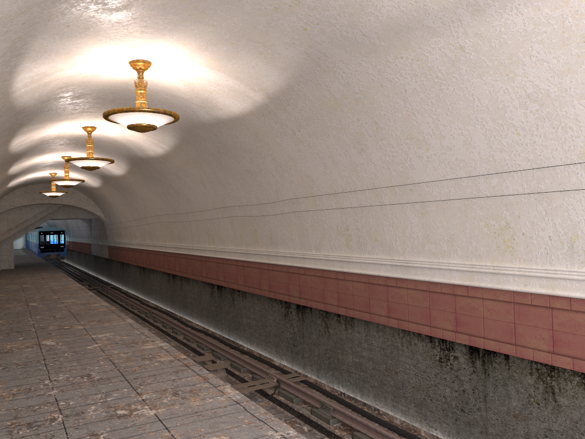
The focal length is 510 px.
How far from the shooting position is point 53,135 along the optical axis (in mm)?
11393

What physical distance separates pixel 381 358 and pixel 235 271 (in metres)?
5.08

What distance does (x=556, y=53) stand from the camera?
4046mm

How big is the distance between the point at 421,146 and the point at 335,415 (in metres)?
3.82

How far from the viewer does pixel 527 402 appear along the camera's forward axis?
5224mm

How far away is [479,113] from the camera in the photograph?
496 centimetres

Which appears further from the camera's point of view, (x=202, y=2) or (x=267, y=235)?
(x=267, y=235)

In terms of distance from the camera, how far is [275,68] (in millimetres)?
6396

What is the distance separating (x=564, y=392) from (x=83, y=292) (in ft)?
41.5

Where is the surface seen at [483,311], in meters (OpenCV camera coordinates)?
(2.09, 1.01, 5.56)

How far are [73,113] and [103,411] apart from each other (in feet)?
21.2

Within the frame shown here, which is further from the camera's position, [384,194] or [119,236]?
[119,236]

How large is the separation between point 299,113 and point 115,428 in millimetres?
4556

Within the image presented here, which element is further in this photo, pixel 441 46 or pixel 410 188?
pixel 410 188

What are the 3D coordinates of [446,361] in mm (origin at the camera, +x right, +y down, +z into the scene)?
(1877, 1731, 6177)

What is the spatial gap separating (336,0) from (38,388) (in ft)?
17.0

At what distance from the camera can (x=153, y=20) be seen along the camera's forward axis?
5505 mm

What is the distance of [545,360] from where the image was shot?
4931 millimetres

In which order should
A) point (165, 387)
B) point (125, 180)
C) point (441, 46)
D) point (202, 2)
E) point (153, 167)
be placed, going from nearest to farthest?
point (441, 46) < point (202, 2) < point (165, 387) < point (153, 167) < point (125, 180)

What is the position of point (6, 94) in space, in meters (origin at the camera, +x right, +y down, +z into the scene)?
(-3.52, -1.54, 6.24)

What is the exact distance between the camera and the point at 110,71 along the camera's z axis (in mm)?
7201

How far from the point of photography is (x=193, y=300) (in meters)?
14.5

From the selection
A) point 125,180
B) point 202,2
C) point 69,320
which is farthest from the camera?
point 125,180
